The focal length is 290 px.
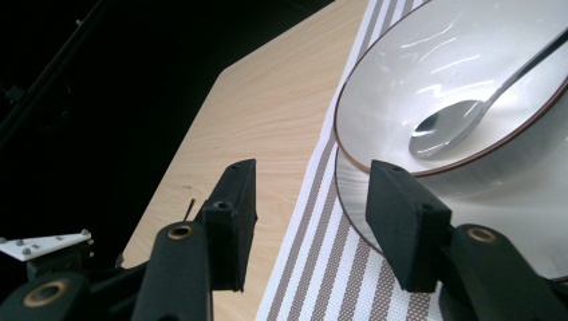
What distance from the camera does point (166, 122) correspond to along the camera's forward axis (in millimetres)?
1264

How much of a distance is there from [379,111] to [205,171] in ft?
1.20

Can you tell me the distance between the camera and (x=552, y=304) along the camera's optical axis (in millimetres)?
49

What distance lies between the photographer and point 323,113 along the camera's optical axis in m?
0.33

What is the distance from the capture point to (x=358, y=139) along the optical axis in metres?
0.18

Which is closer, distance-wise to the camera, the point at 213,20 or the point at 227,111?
the point at 227,111

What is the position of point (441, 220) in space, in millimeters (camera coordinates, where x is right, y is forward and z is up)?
(38, 69, -14)

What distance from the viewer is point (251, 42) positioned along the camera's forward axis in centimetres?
150.2

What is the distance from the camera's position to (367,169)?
13.2cm

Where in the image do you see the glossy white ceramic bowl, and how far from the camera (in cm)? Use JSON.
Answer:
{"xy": [462, 74], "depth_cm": 17.6}

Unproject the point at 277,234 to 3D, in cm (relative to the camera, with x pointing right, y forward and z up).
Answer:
(-0.5, 28.4, -7.3)

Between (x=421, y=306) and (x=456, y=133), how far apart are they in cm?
10.2

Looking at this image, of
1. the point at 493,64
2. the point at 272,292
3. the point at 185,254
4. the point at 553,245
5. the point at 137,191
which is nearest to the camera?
the point at 185,254

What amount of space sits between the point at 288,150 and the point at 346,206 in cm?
15.7

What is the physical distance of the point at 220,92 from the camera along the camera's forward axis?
2.229 feet

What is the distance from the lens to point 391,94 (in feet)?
0.64

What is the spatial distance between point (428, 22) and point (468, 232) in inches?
5.84

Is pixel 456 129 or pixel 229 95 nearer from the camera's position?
pixel 456 129
